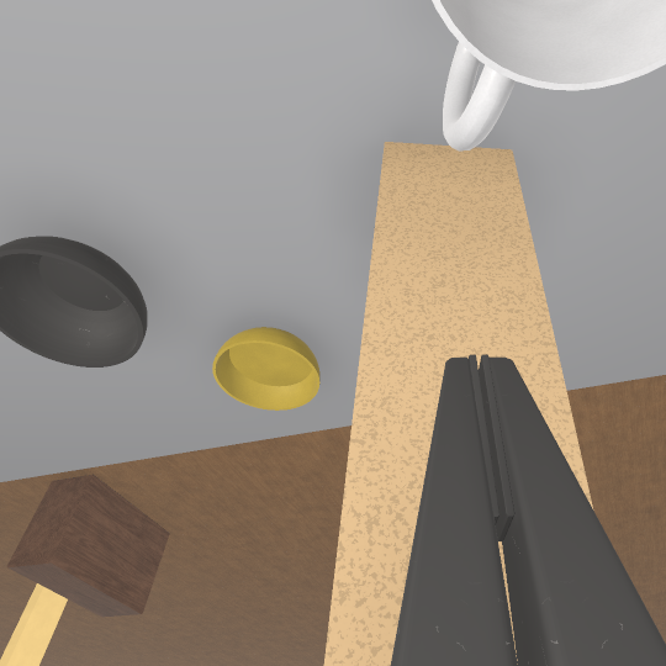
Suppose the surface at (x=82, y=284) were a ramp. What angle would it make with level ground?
roughly 0 degrees
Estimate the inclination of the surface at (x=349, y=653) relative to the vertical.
roughly 0 degrees
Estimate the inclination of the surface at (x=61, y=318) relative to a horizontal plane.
roughly 45 degrees
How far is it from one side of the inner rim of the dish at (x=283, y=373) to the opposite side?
roughly 6 centimetres
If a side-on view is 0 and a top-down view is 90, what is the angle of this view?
roughly 44 degrees
